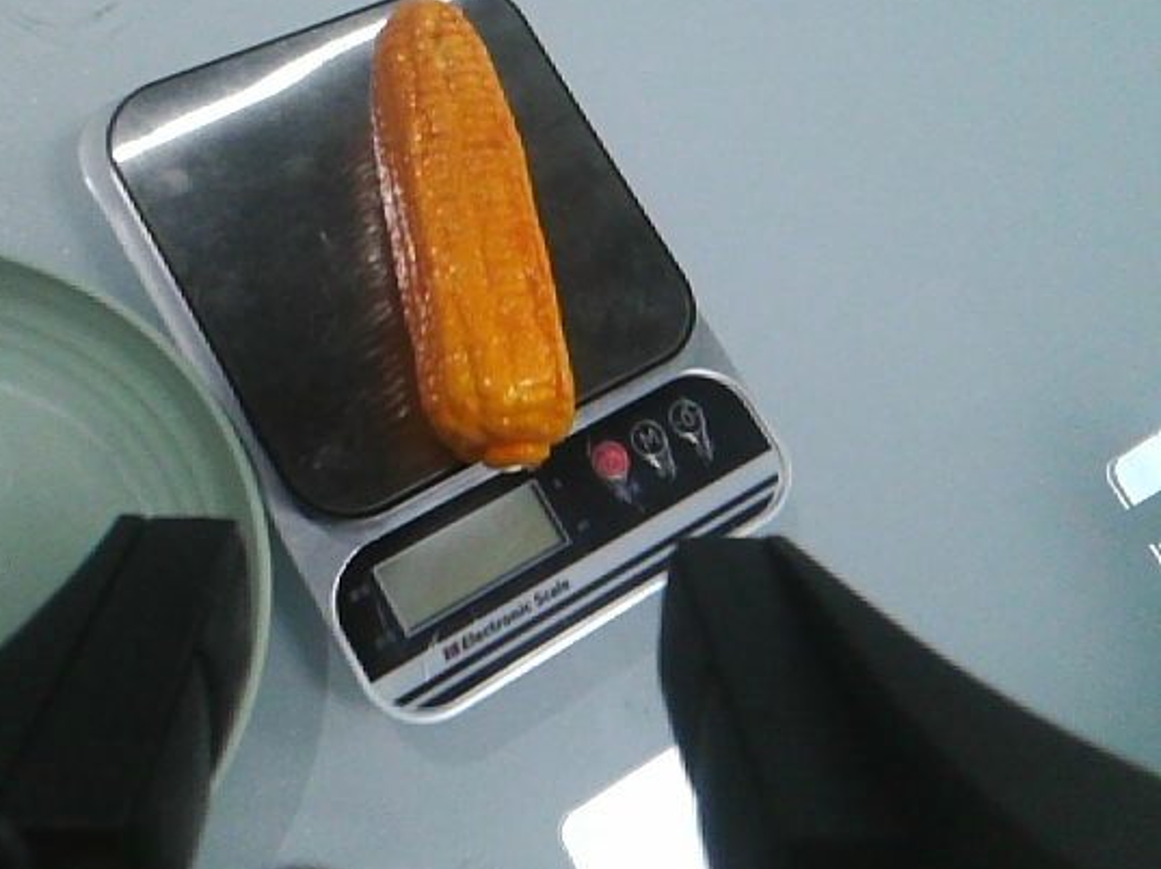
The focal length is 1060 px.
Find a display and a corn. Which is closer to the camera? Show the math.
Display: at (481, 550), depth ≈ 29.5 cm
Corn: at (496, 383), depth ≈ 25.5 cm
Comparison: 25.5 < 29.5
Closer: corn
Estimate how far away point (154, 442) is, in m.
0.295
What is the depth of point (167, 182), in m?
0.294
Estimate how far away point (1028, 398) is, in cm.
37.8
